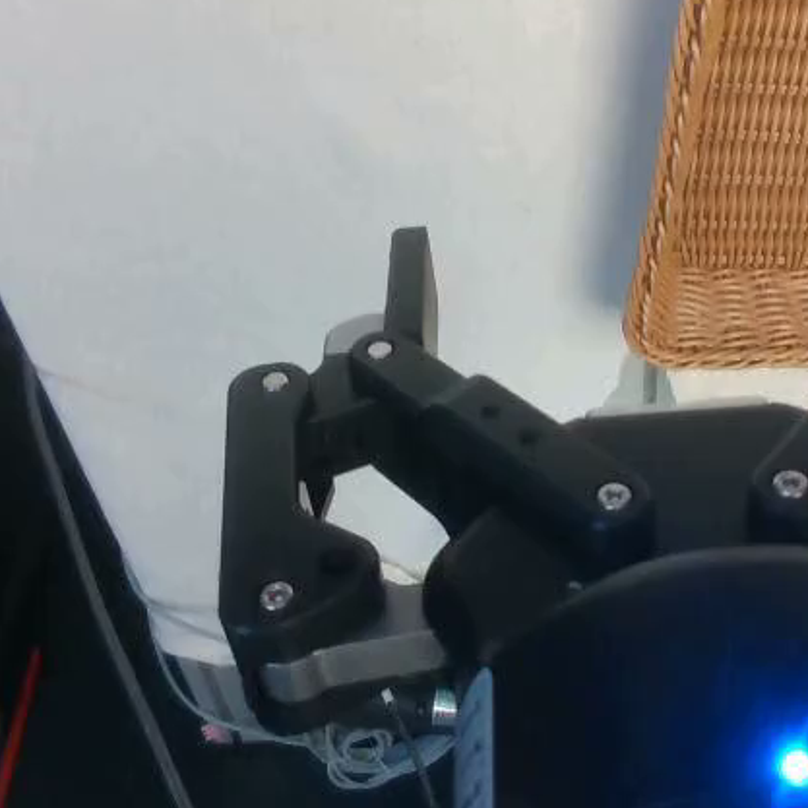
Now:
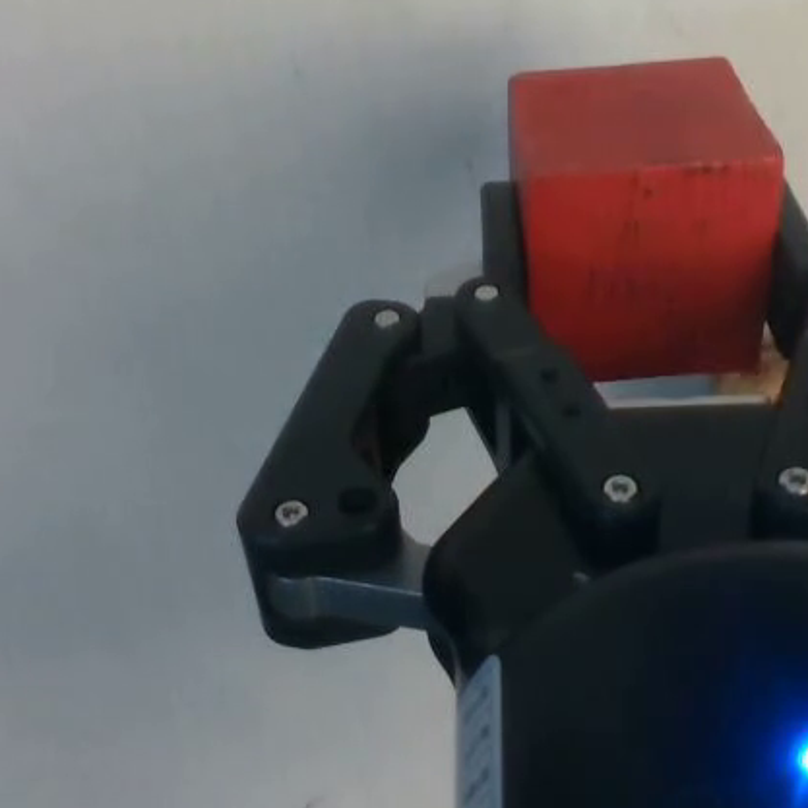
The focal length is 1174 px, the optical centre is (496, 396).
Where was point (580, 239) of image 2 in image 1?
out of view
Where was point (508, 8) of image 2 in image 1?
out of view
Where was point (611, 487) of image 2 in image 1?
moved
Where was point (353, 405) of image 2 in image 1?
moved
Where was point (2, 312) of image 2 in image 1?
out of view
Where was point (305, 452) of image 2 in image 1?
moved
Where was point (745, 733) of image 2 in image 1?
on the gripper
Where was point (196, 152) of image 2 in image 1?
out of view
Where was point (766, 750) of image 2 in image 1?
on the gripper
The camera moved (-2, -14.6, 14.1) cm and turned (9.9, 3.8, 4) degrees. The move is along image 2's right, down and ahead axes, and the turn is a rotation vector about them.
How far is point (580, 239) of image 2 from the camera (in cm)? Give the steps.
Same point in image 1: out of view, so can't triangulate
Depth by eye: about 20.2 cm
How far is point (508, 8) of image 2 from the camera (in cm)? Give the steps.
Same point in image 1: out of view, so can't triangulate
Depth by eye: about 32.4 cm
